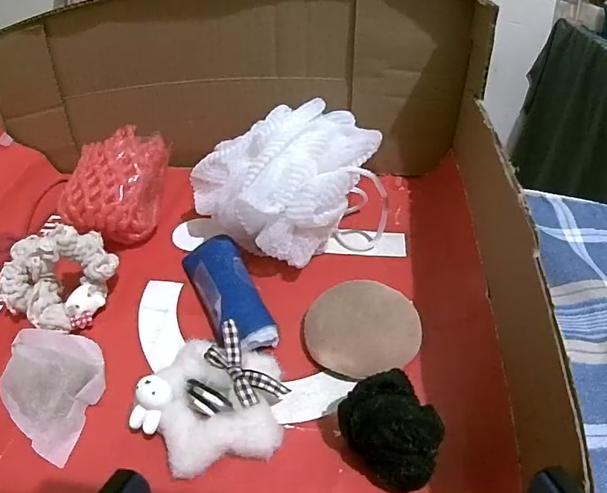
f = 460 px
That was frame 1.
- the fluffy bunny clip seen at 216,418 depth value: 16cm
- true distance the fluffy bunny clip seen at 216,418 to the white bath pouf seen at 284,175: 11cm
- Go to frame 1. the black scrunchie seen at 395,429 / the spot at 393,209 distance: 17cm
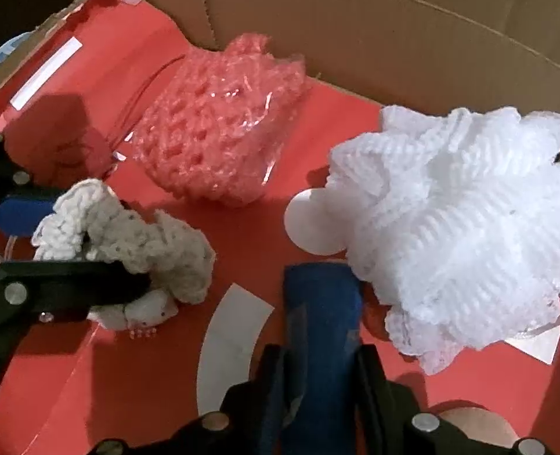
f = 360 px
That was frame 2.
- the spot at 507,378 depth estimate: 11cm
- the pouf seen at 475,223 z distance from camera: 8cm
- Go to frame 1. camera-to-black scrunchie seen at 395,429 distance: 14cm
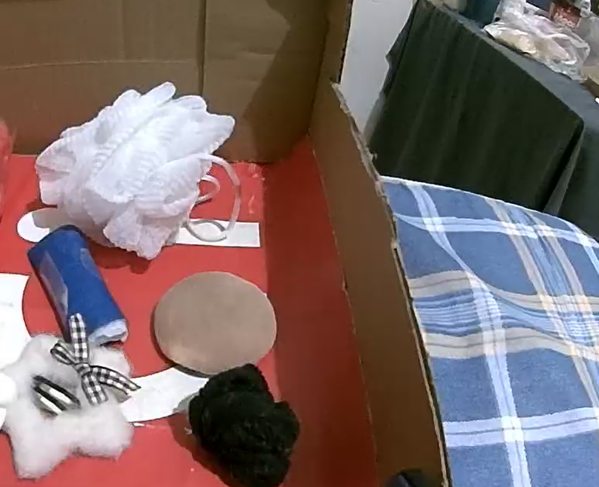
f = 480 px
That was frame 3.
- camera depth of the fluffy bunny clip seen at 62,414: 15cm
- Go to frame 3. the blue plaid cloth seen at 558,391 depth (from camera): 22cm
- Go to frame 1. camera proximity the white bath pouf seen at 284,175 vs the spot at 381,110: the white bath pouf seen at 284,175
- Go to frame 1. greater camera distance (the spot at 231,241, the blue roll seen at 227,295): the spot at 231,241
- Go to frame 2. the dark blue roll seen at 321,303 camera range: 12cm
